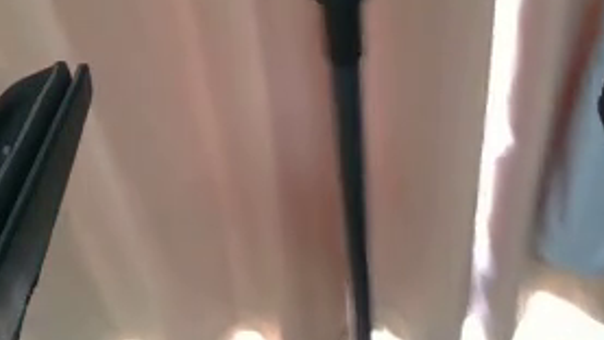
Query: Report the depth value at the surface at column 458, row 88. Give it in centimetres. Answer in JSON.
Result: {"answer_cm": 65.5}
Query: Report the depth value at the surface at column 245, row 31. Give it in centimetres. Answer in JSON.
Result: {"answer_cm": 57.7}
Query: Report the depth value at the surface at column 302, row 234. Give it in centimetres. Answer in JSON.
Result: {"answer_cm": 79.7}
